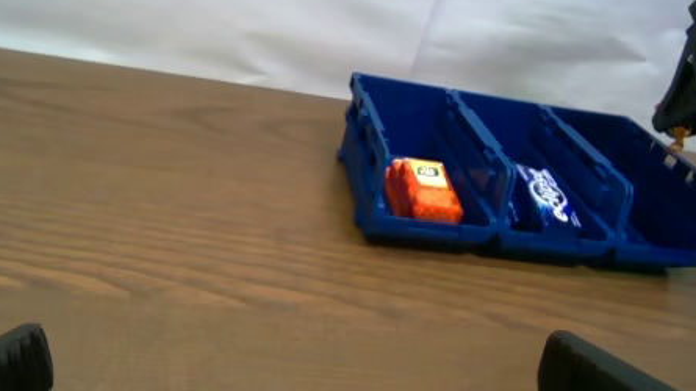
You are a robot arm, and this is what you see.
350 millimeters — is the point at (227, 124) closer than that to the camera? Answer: No
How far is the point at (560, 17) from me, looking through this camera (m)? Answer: About 0.602 meters from the camera.
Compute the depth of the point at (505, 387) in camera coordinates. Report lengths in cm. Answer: About 32.8 centimeters.
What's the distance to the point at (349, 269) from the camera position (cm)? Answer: The depth is 37.7 centimeters.
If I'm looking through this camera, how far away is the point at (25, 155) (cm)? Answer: The point at (25, 155) sits about 38.4 centimeters away.
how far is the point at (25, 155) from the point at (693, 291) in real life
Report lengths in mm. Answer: 573 millimeters
